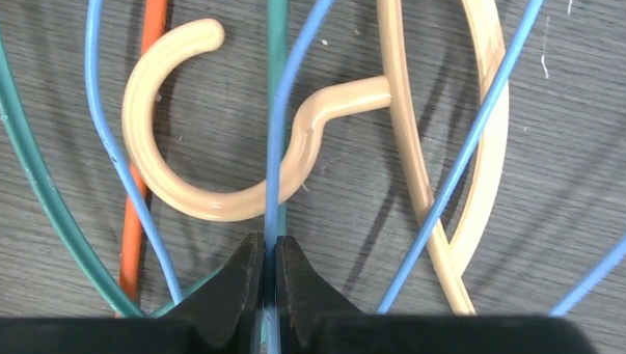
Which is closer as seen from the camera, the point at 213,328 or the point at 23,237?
the point at 213,328

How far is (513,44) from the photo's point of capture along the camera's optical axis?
0.495 ft

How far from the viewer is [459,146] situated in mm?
169

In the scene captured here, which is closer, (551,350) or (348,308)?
(551,350)

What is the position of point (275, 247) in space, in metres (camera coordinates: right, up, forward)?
(-0.011, -0.020, 0.128)

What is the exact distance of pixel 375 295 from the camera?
0.586ft

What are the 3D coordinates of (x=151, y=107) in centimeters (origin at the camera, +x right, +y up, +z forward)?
(-5.4, 2.3, 14.6)

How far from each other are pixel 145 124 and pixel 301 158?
0.05 m

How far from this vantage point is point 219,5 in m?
0.16

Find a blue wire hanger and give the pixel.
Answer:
[269, 217]

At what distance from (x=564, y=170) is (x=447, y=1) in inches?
2.95

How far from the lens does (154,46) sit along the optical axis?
5.60 inches

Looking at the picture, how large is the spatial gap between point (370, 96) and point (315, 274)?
0.07 m

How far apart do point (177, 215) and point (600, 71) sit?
161mm

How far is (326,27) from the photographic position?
0.522 ft

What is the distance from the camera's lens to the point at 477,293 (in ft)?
0.59

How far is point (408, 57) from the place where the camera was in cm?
16.2
